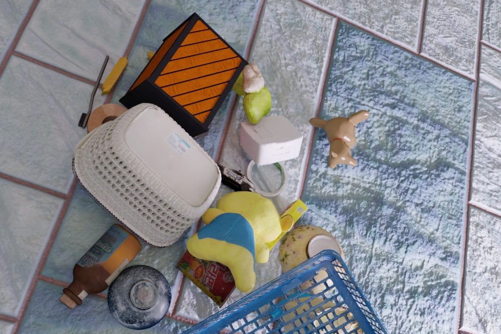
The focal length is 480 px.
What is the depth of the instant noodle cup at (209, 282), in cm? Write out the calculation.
Opposite edges: (184, 251), (230, 294)
True size ≈ 11.4 cm
Size in the image = √((230 − 184)² + (294 − 251)²) = 63 px
Distance from the camera = focal length × true size / size in the image = 480 × 11.4 / 63 = 86.9 cm
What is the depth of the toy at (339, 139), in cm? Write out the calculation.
Opposite edges: (310, 118), (366, 118)
True size ≈ 12.4 cm
Size in the image = 366 − 310 = 56 px
Distance from the camera = focal length × true size / size in the image = 480 × 12.4 / 56 = 106.3 cm
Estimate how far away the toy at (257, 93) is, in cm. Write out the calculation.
Opposite edges: (254, 62), (255, 124)
True size ≈ 12.5 cm
Size in the image = √((255 − 254)² + (124 − 62)²) = 62 px
Distance from the camera = focal length × true size / size in the image = 480 × 12.5 / 62 = 96.8 cm
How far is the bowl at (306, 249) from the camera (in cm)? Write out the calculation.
Opposite edges: (278, 254), (344, 254)
True size ≈ 13.1 cm
Size in the image = 344 − 278 = 66 px
Distance from the camera = focal length × true size / size in the image = 480 × 13.1 / 66 = 95.3 cm
